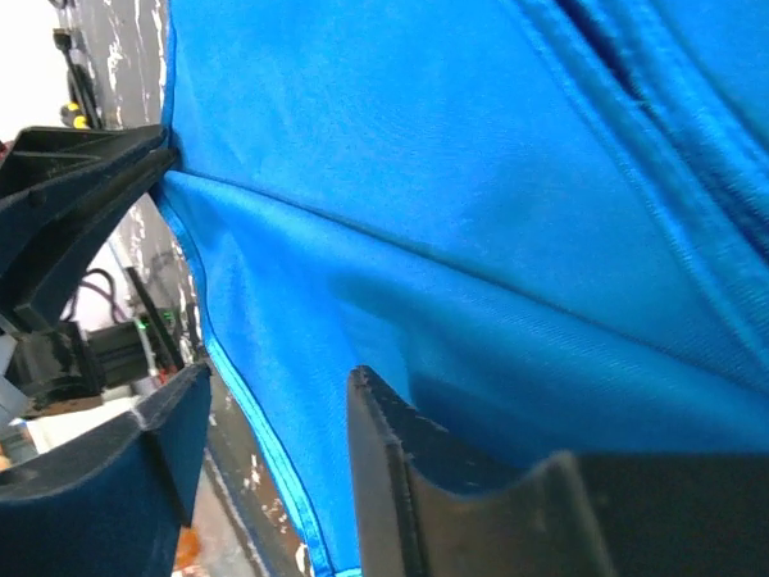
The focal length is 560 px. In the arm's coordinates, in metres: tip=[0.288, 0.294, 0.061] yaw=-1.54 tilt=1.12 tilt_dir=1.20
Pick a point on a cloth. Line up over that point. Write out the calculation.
Cloth: at (500, 198)
Spot straight below the gripper: (390, 338)
Offset right in the picture ≈ 0.031 m
Offset up in the picture ≈ 0.052 m
Picture right, in the arm's axes = (cos(yaw), sin(yaw)) = (cos(-1.54), sin(-1.54)) = (0.031, -1.000)
Picture up, in the arm's axes = (-sin(yaw), cos(yaw)) = (1.000, 0.031)
Move = offset right × picture right + offset up × picture up = 0.031 × (0.031, -1.000) + 0.052 × (1.000, 0.031) = (0.053, -0.029) m
Goal = tip + move = (0.288, 0.294) + (0.053, -0.029) = (0.341, 0.265) m
Length of the move = √(0.053² + (-0.029)²) = 0.060 m
Lined up to begin with (within 0.02 m)? 0.060 ≥ 0.02, so no
